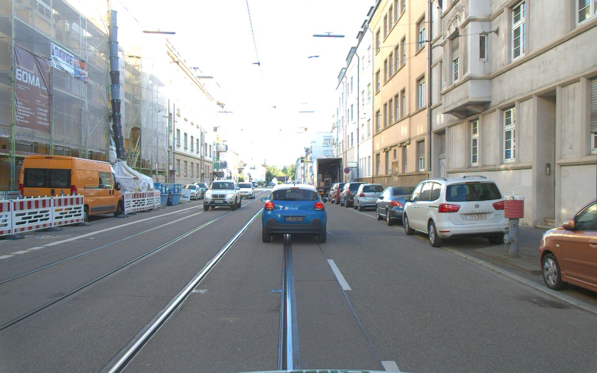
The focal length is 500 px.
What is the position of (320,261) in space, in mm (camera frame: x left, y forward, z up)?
(-352, 10121, -1494)

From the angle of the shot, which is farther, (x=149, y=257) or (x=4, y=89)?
(x=4, y=89)

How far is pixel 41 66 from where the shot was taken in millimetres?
21284

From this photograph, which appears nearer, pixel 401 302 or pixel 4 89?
pixel 401 302

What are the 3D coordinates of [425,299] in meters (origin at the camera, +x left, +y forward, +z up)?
(-1.69, 6.95, -1.53)

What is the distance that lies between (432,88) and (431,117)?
1482mm

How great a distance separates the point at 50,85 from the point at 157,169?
2641 cm

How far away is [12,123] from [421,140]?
20.9 metres

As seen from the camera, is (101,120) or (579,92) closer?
(579,92)

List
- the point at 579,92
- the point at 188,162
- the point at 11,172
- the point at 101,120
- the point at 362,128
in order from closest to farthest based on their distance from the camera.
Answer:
the point at 579,92
the point at 11,172
the point at 101,120
the point at 362,128
the point at 188,162

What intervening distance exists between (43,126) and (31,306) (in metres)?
17.3

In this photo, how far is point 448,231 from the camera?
1243 centimetres

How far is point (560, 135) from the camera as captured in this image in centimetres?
1425

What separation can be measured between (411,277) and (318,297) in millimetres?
2296

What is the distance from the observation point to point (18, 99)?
1938 cm

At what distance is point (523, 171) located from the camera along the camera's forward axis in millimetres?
16558

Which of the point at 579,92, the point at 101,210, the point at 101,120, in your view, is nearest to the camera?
the point at 579,92

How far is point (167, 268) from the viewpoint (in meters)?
9.16

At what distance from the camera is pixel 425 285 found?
7.97m

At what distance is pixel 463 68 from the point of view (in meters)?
19.9

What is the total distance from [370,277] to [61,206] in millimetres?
12559

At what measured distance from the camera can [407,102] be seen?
31.8 meters

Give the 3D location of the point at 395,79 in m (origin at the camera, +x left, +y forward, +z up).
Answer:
(-6.51, 35.61, 7.05)
